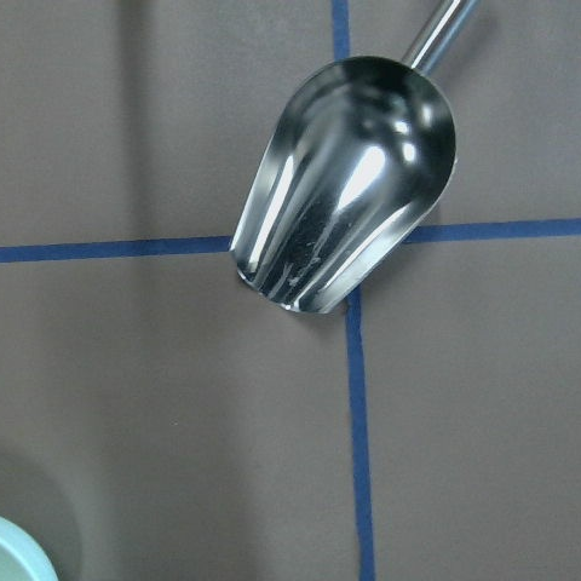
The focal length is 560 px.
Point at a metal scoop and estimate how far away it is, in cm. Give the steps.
Location: (360, 160)
Opposite edges: (283, 111), (446, 183)
Apparent size = sqrt((446 - 283)^2 + (183 - 111)^2) = 178 px
Physical size ≈ 9.6 cm
Distance = focal length * physical size / apparent size = 560 * 9.6 / 178 = 30.2 cm
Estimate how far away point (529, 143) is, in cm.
33.2
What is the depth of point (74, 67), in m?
0.355
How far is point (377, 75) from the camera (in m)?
0.298
